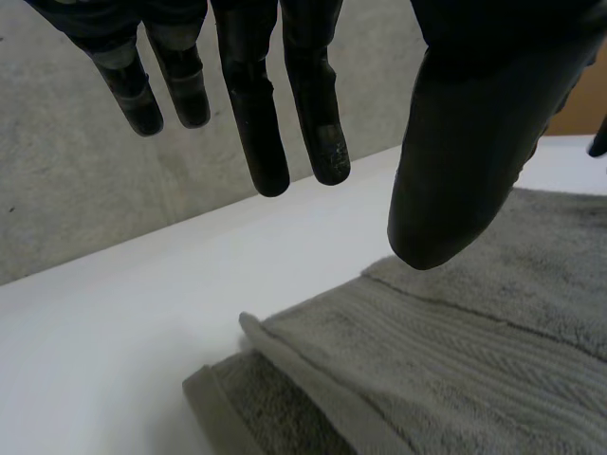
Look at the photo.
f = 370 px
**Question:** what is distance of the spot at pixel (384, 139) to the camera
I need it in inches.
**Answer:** Around 36.6 inches.

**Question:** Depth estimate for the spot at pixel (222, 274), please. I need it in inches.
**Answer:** Around 18.3 inches.

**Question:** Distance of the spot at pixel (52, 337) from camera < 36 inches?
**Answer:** Yes.

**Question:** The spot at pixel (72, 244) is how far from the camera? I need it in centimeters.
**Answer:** Around 58.0 centimeters.

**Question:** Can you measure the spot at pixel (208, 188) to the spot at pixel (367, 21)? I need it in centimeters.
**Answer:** Around 52.7 centimeters.

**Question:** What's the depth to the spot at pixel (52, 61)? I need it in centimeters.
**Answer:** Around 52.8 centimeters.

